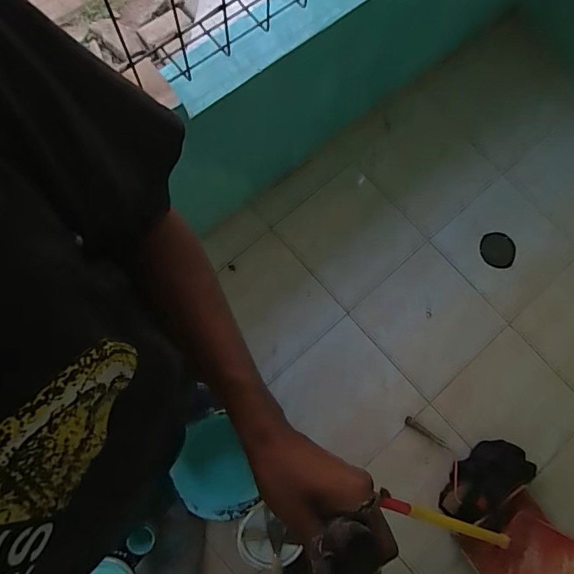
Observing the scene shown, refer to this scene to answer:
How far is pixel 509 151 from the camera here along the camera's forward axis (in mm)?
1602

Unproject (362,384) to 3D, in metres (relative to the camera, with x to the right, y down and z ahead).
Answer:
(0.252, 0.326, 1.432)

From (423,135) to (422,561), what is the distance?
1481 millimetres

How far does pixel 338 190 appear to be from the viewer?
1.610 metres

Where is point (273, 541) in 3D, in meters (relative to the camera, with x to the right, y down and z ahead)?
(-0.035, 0.667, 1.116)

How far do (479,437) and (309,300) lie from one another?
27.87 inches

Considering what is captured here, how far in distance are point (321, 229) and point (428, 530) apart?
1065 mm

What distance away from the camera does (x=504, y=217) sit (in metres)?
1.569

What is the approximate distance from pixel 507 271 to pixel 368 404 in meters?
0.691

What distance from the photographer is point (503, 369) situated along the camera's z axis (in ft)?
4.766

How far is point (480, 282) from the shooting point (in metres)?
1.529

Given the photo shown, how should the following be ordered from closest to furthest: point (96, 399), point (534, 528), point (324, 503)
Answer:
point (96, 399) < point (324, 503) < point (534, 528)

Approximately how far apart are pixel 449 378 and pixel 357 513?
4.115 feet

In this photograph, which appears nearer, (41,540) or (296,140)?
(41,540)

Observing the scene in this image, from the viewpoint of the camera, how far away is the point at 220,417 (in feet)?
3.995

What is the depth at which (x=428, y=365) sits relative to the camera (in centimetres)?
144.0

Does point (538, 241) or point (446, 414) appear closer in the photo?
point (446, 414)

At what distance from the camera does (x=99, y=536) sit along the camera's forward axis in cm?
117.7

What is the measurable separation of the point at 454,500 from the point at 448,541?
0.182 metres

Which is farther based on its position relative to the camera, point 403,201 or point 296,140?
point 403,201

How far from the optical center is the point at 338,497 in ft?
0.997

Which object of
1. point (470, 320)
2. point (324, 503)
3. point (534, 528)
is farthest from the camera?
point (470, 320)

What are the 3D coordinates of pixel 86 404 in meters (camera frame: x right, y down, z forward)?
(-0.120, 0.070, 0.260)
